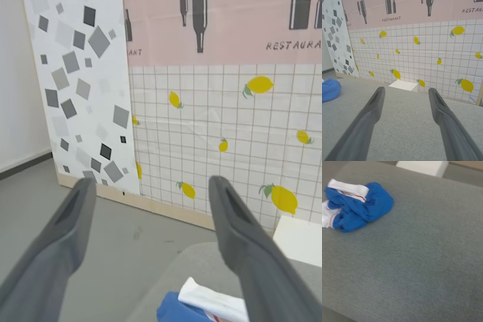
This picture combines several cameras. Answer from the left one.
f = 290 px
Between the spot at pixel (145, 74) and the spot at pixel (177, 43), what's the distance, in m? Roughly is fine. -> 0.16
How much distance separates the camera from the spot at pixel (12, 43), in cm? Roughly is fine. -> 153
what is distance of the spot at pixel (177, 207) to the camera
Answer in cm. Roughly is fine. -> 118
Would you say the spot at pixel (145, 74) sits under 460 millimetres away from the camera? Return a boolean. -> False
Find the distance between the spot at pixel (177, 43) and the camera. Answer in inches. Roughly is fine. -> 36
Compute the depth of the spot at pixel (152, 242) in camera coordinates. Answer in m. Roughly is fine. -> 1.08
